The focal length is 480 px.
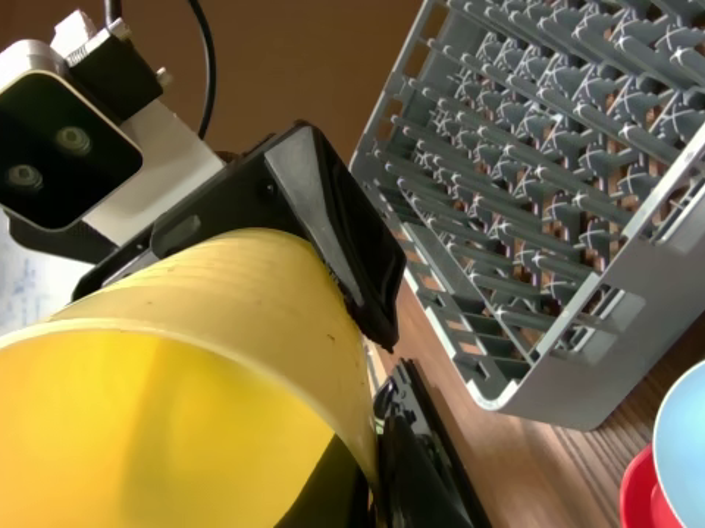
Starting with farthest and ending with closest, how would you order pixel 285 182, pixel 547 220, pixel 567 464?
1. pixel 547 220
2. pixel 567 464
3. pixel 285 182

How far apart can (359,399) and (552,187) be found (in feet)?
1.393

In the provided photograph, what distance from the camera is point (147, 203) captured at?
189mm

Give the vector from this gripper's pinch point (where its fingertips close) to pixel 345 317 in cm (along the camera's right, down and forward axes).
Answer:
(-0.6, -2.1, 2.9)

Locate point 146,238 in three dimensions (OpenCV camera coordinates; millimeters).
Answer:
(-75, -9, 176)

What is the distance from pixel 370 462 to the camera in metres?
0.076

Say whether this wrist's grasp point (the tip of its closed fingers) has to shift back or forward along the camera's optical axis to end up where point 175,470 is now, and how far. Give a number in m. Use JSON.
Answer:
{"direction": "forward", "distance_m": 0.030}

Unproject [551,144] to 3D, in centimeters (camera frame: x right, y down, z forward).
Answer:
(19.8, -11.9, 46.2)

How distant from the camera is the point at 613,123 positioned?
0.404 m

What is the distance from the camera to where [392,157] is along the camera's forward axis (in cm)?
68.1

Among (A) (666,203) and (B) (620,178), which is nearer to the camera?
(A) (666,203)

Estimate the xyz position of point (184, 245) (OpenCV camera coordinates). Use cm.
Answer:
(-5.7, -0.6, 16.6)

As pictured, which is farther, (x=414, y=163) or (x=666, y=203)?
(x=414, y=163)

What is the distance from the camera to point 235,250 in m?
0.119

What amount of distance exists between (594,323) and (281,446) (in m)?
0.252

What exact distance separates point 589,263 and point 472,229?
0.482 feet

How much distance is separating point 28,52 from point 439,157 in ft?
1.658

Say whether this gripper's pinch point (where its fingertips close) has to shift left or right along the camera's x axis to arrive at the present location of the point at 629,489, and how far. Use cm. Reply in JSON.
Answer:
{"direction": "right", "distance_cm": 18.7}

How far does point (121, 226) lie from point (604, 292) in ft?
0.959

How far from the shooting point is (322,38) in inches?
28.14

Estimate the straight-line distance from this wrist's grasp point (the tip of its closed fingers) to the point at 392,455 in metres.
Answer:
0.022

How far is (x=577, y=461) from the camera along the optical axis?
0.377 metres

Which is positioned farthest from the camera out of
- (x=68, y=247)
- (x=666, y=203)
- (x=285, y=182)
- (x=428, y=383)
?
(x=428, y=383)

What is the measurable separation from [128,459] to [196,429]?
0.017m

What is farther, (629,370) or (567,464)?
(567,464)

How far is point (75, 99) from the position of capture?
14.0 cm

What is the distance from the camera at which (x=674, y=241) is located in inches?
11.08
